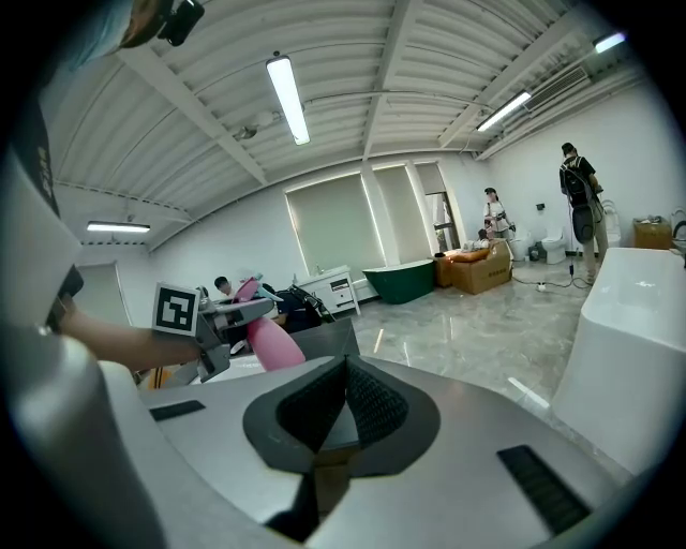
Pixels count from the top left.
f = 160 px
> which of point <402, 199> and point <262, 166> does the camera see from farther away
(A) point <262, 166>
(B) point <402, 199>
B
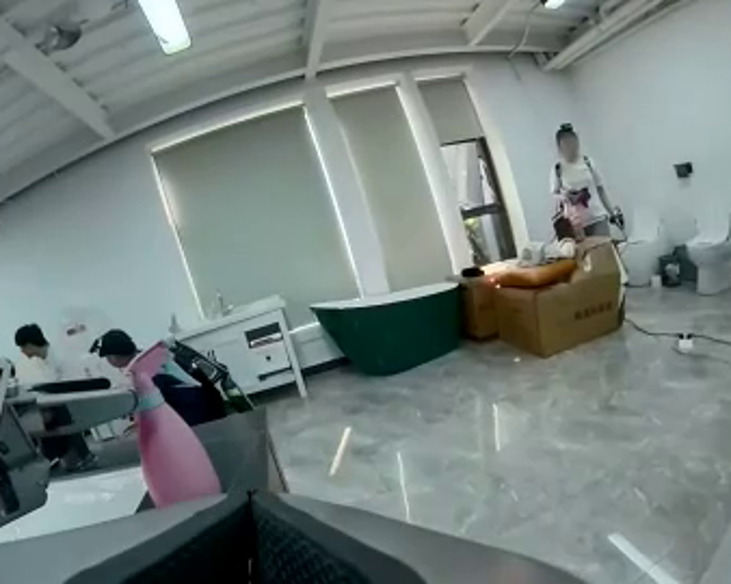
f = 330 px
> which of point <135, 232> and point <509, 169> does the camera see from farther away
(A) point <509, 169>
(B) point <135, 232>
A
